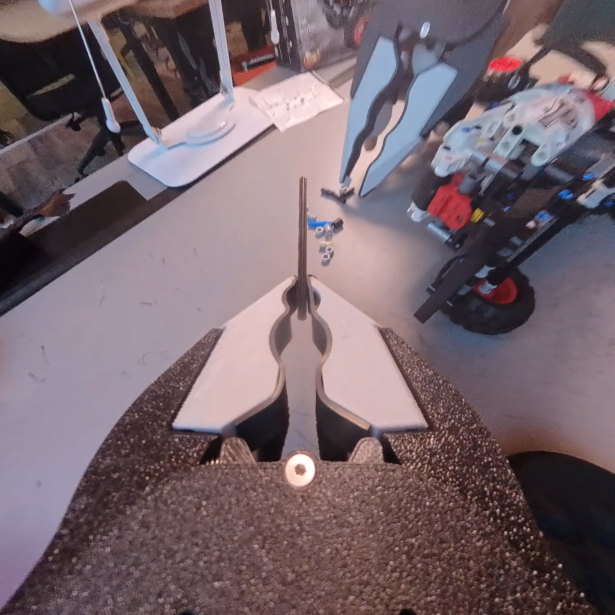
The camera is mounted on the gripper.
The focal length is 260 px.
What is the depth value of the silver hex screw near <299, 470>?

5.3 cm

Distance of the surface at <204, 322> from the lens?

21.7 cm

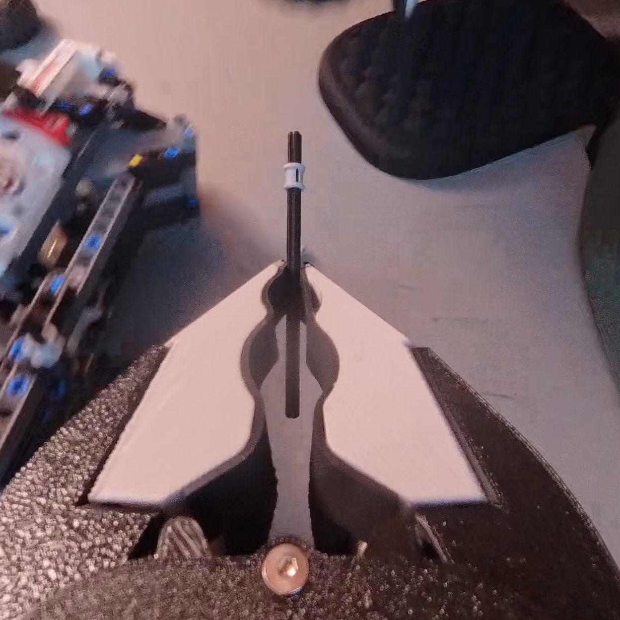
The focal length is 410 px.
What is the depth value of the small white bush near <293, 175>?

13.7 cm

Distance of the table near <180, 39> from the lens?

29.0 cm

